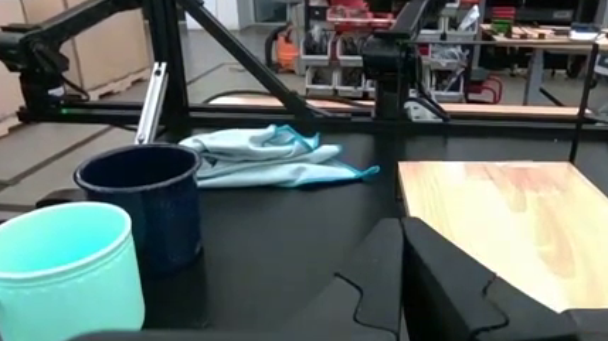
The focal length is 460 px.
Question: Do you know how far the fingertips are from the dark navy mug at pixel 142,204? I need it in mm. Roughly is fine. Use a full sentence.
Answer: The distance separating the dark navy mug at pixel 142,204 from the fingertips is 307 mm.

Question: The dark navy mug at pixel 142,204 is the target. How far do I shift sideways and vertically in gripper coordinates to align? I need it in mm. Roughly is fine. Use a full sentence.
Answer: To center the dark navy mug at pixel 142,204 on the tool axis, the gripper moves 177 mm to the left and 104 mm down.

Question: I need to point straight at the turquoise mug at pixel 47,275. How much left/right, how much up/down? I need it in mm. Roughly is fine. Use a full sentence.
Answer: For the TCP to aim directly at the turquoise mug at pixel 47,275, the required in-plane correction is 180 mm to the left and 93 mm down.

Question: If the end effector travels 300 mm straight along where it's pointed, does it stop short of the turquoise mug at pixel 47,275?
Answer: No.

